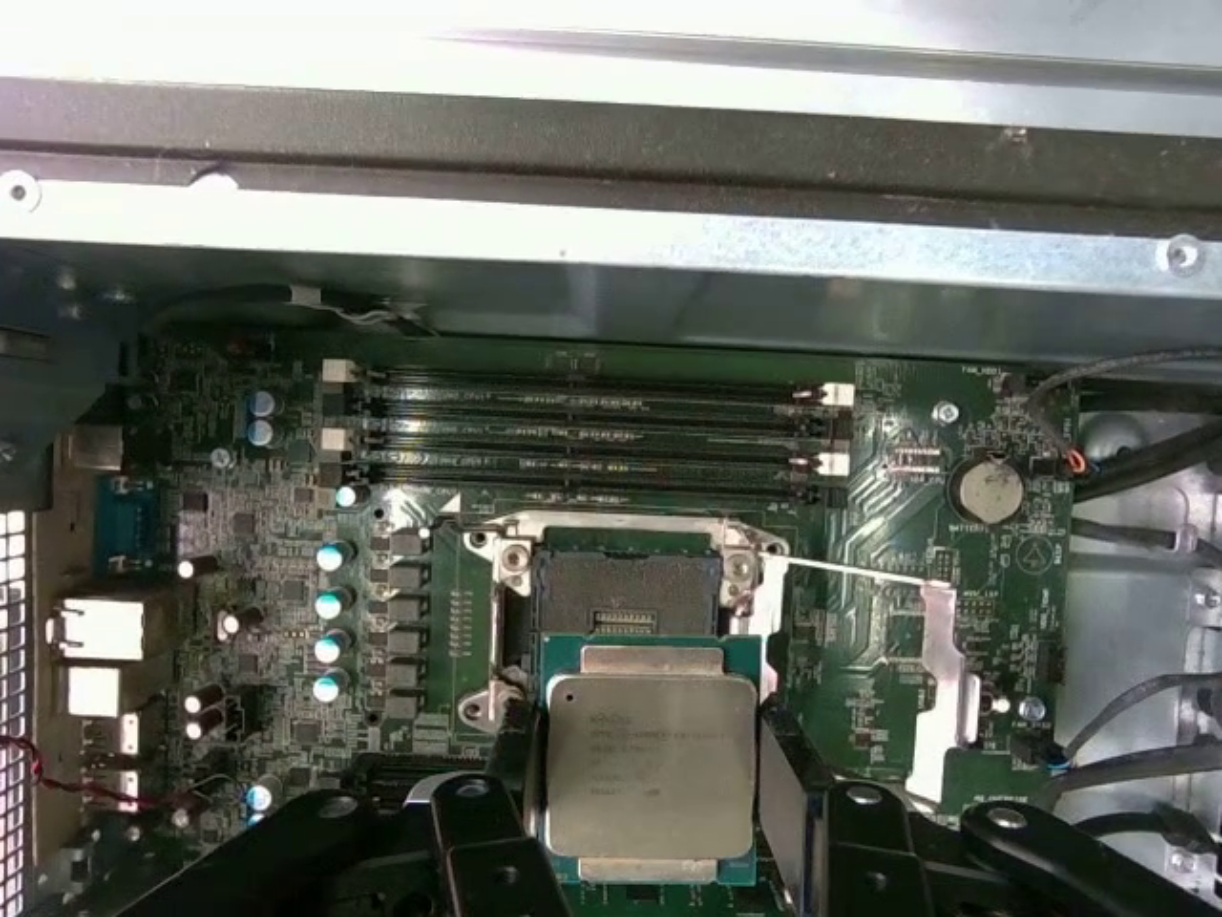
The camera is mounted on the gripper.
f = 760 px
Q: Wider than 0.4in? I mean the round silver coin battery.
A: yes
Q: I need the actual distance from the round silver coin battery at pixel (988, 490) to the square silver-framed socket at pixel (621, 595), not the on-screen one.
A: around 5in
